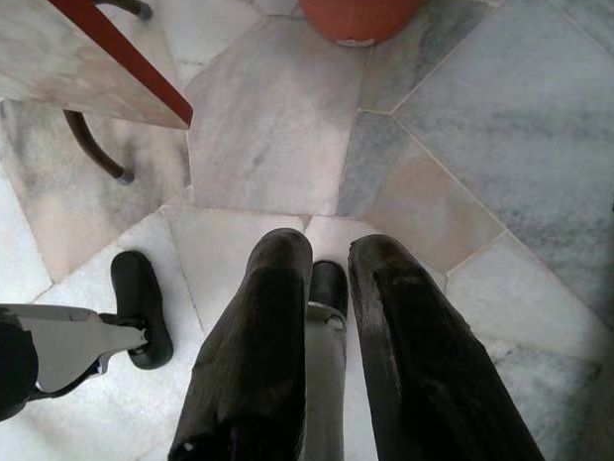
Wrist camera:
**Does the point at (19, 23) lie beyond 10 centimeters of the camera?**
Yes.

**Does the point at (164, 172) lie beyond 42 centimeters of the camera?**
Yes.

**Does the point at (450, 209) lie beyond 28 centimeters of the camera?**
Yes.

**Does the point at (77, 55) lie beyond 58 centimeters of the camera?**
No.

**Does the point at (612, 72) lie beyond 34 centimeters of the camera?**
Yes.

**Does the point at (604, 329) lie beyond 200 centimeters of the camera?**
No.

